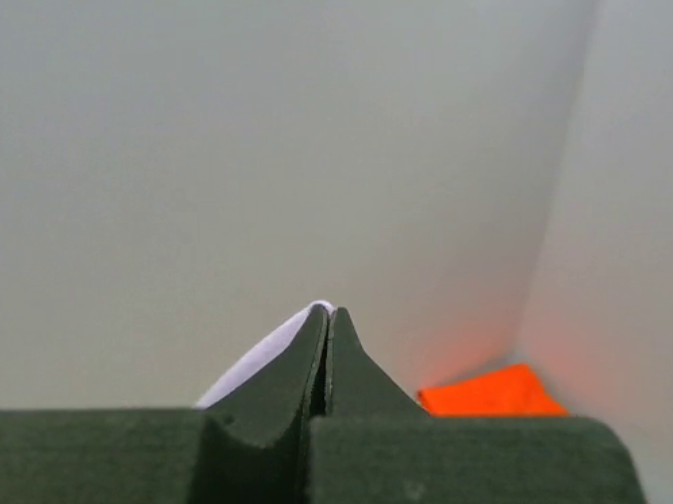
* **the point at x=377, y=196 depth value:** 720 mm
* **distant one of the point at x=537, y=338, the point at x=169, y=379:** the point at x=537, y=338
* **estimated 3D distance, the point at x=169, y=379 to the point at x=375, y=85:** 461 mm
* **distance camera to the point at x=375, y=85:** 636 mm
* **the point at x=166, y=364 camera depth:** 694 mm
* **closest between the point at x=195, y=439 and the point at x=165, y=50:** the point at x=195, y=439
